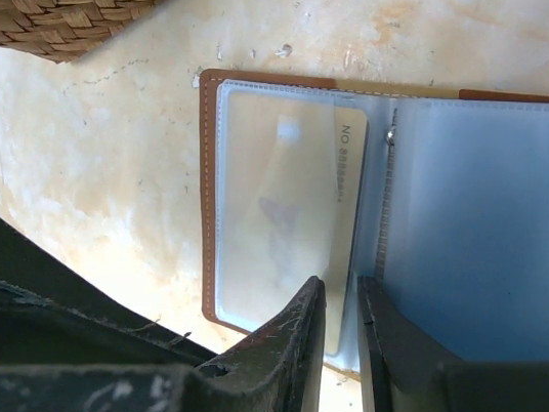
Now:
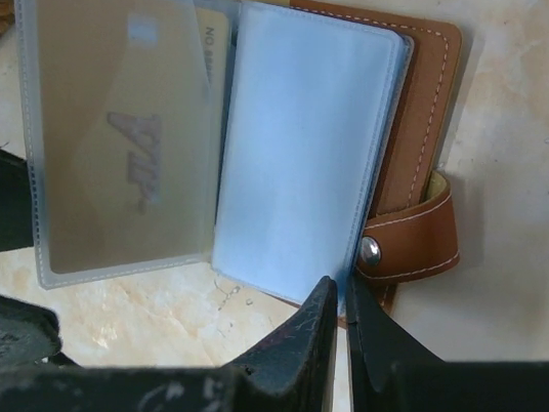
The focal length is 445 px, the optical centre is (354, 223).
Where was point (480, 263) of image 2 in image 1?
out of view
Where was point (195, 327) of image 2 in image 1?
hidden
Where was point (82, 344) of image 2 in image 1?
hidden
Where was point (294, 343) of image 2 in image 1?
on the gripper
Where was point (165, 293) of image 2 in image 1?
hidden
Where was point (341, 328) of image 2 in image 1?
out of view
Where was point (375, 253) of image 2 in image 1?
out of view
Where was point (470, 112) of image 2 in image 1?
out of view
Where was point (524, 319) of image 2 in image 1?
out of view
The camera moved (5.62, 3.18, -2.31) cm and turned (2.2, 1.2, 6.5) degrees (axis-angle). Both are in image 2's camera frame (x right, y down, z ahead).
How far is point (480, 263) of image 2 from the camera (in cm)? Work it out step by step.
Match in image 1: out of view, so can't triangulate
Depth by eye ≈ 13.6 cm
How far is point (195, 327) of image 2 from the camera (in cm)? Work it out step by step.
Match in image 1: hidden, so can't triangulate
Depth by eye ≈ 20.0 cm
